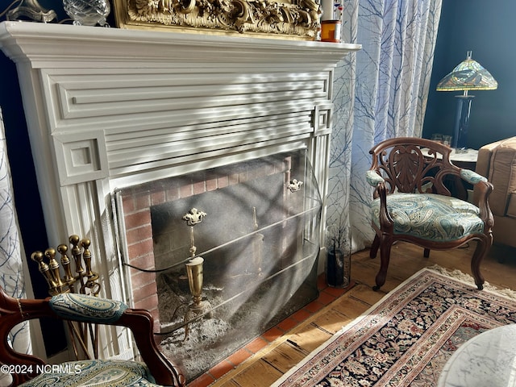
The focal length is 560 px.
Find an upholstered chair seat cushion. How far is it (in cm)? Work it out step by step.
Position in the image: (430, 216)
Endpoints: (371, 208), (483, 222)
Span in pixels = √((483 − 371)² + (222 − 208)²) = 113 px
Actual span ≈ 53.6 cm
Depth = focal length × actual span / span in pixels = 560 × 53.6 / 113 = 265.6 cm
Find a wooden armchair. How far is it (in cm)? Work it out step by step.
Position in the image: (424, 201)
Endpoints: (371, 150), (482, 277)
Span in pixels = √((482 − 371)² + (277 − 150)²) = 169 px
Actual span ≈ 82.7 cm
Depth = focal length × actual span / span in pixels = 560 × 82.7 / 169 = 274.0 cm
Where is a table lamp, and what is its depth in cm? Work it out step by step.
Position in the image: (465, 84)
Endpoints: (455, 151), (471, 52)
Span in pixels = √((471 − 455)² + (151 − 52)²) = 100 px
Actual span ≈ 56.6 cm
Depth = focal length × actual span / span in pixels = 560 × 56.6 / 100 = 317.0 cm
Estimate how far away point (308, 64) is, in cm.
244.4
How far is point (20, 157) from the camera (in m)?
1.899
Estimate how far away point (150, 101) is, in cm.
198.2
